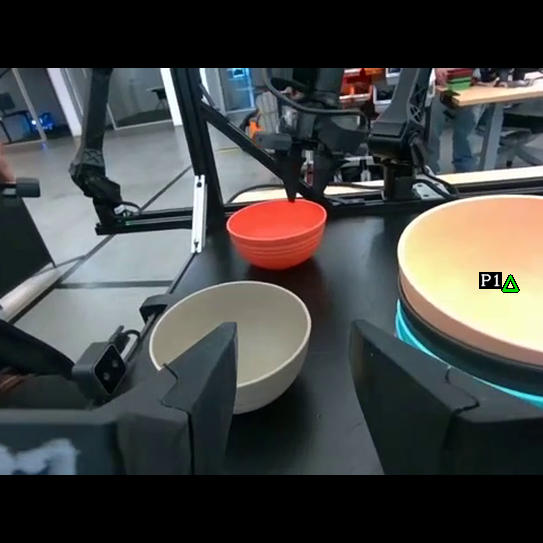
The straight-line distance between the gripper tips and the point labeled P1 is 212 mm.
